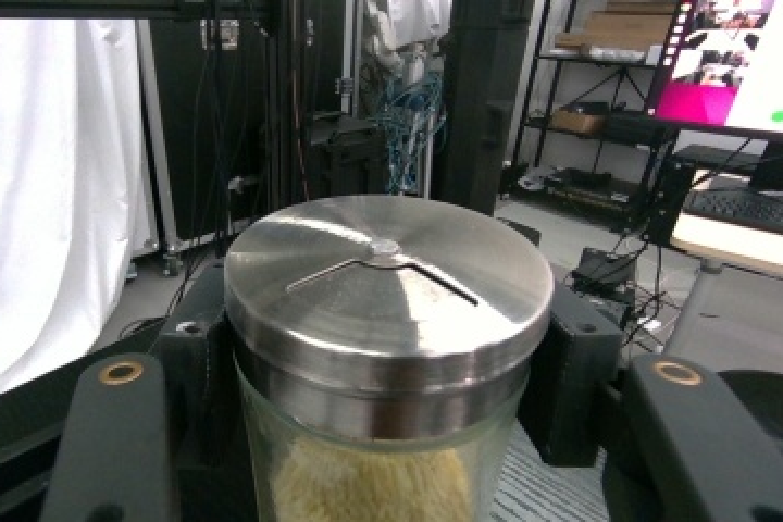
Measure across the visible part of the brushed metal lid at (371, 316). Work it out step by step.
Actual span ≈ 4.8 cm
Opposite edges: (229, 316), (547, 316)
Span in the image = 547 − 229 = 318 px
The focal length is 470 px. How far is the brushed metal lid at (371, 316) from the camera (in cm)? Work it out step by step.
Depth = focal length × actual span / span in the image = 470 × 4.8 / 318 = 7.1 cm
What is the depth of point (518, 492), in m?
0.16
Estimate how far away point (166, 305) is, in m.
1.78
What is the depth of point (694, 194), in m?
1.12
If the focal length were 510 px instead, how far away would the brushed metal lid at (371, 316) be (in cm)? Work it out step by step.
Depth = focal length × actual span / span in the image = 510 × 4.8 / 318 = 7.7 cm
